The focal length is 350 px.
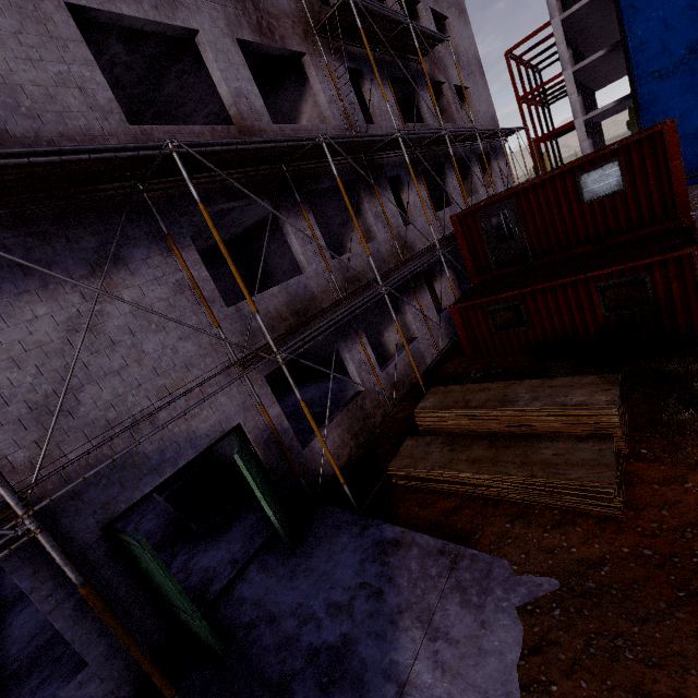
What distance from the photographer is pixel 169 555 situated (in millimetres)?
8992

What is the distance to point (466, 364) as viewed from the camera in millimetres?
11945

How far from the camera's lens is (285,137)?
24.9 ft

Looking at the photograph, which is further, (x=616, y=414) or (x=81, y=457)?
(x=616, y=414)

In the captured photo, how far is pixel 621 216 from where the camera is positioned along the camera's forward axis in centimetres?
1003

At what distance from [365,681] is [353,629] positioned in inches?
28.3

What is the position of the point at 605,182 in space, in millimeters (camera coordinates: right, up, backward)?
(7285, 4717, -9898)

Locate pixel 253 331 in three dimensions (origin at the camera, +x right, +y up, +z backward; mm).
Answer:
(-2288, 431, -8367)

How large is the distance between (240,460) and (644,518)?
22.3 ft

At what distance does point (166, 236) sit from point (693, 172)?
38.5m

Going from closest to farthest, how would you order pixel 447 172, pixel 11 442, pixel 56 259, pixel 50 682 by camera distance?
1. pixel 11 442
2. pixel 56 259
3. pixel 50 682
4. pixel 447 172

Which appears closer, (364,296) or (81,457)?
(81,457)

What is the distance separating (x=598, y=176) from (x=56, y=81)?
1283cm

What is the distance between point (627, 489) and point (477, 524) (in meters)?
2.60

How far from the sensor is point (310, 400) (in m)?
15.2

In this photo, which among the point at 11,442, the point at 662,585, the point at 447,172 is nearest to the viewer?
the point at 662,585

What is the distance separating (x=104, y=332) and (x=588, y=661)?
8.50m

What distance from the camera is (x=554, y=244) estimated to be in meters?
11.3

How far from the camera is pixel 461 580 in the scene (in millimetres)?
5664

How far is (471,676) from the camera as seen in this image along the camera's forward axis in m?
4.52

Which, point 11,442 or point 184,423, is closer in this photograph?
point 11,442

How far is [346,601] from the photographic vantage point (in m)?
6.02

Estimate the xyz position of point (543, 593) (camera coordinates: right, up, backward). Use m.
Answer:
(2.84, -3.57, -5.09)
